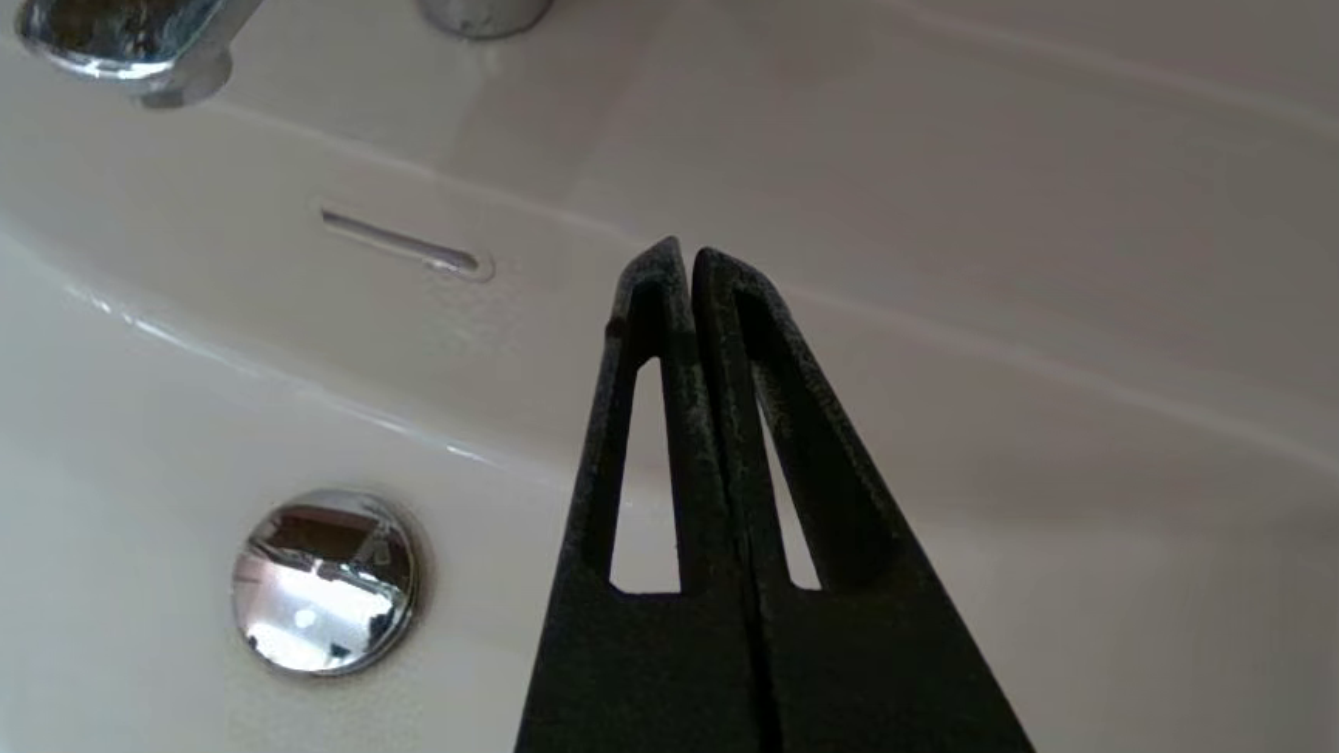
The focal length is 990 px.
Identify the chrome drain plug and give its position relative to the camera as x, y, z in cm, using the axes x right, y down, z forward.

(-10.8, 9.4, 35.7)

